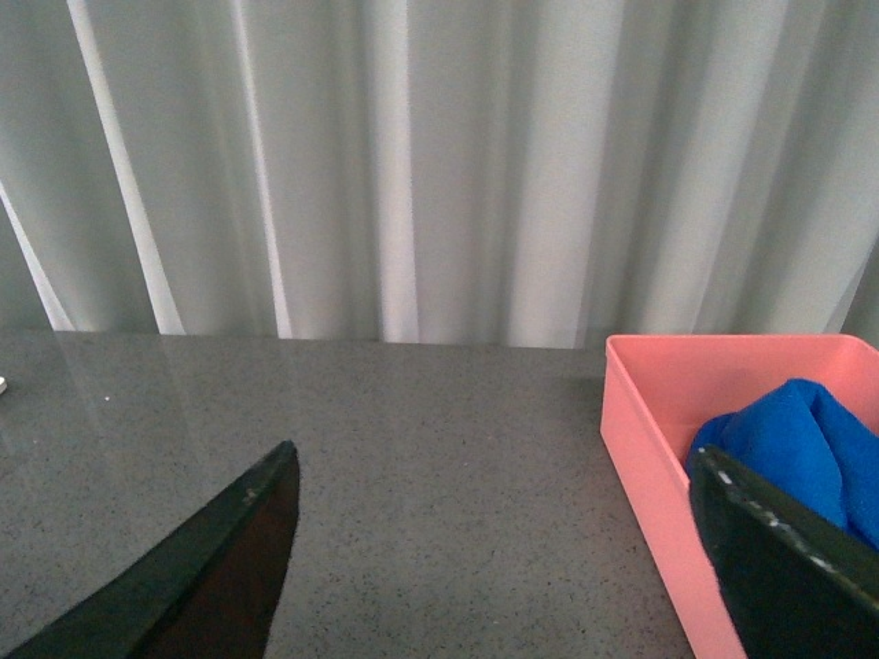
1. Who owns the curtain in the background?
Can't tell from the photo.
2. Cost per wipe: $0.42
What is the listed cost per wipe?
The listed cost per wipe is $0.42.
3. Compute the distance along the gripper's forward axis from the finger tips to the towel at column 798, row 445.
233 mm.
4. Is 700 mm more than the distance from the fingertips to the pink bin at column 654, row 455?
Yes.
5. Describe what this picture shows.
A dark gripper reaches over a speckled grey surface with a pink bin holding blue cloth on the right and a pale grey curtain behind.
6. If I wanted my jaws lined up with the towel at column 798, row 445, how far would I slide sideways?
Right: 258 mm.
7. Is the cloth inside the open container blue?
Yes, the cloth in the container is blue.
